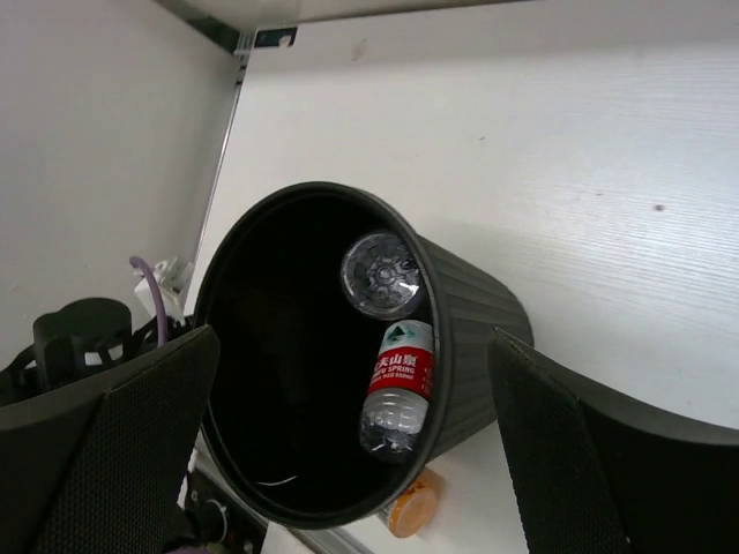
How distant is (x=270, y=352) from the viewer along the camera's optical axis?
0.414 m

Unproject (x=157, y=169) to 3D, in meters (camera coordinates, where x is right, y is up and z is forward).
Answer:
(-0.391, 0.212, 0.829)

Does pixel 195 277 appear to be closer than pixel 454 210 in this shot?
No

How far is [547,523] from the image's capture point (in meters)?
0.097

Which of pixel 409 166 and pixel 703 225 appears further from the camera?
pixel 409 166

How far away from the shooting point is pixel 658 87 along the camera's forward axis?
1.422 feet

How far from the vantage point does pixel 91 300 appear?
39.5 cm

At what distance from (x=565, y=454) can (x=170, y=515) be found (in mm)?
98

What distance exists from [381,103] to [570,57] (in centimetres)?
24.9

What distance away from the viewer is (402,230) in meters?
0.264

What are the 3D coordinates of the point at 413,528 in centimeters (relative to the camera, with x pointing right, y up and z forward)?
(4.9, -27.1, 49.9)

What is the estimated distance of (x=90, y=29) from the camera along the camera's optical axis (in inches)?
27.13

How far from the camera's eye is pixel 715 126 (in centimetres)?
40.5

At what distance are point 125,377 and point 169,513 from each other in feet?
0.140

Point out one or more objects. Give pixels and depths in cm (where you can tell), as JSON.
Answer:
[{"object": "red-label bottle", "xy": [400, 381], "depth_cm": 38.9}, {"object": "large clear bottle", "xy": [380, 275]}]

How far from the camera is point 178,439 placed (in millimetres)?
120

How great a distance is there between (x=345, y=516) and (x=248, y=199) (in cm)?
60.7
